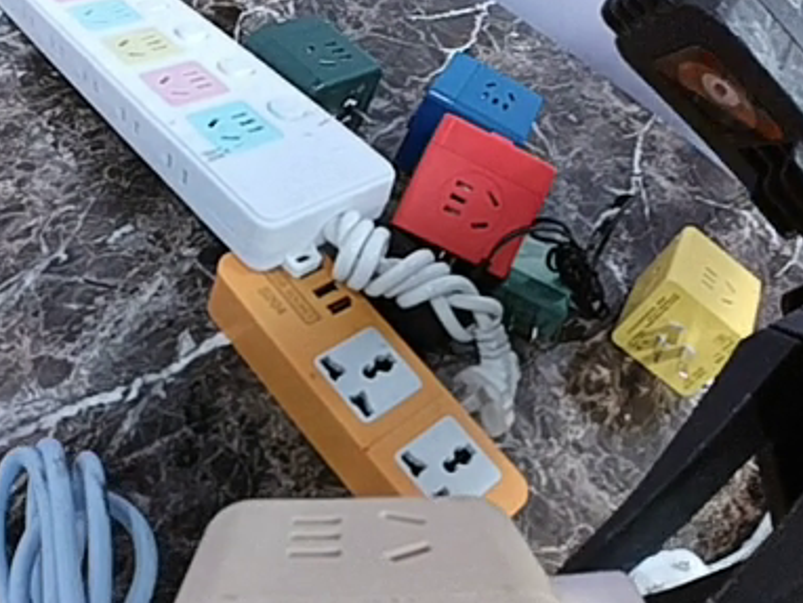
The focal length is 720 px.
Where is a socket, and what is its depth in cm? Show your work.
Position in the image: (354, 387)
Opposite edges: (308, 438), (409, 349)
Span in pixels = sqrt((409 - 308)^2 + (438 - 349)^2) = 135 px
Physical span: about 5.5 cm
Depth = focal length * physical span / span in pixels = 720 * 5.5 / 135 = 29.3 cm
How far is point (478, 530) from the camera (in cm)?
11.1
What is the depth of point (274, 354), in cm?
28.9
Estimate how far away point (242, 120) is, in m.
0.310
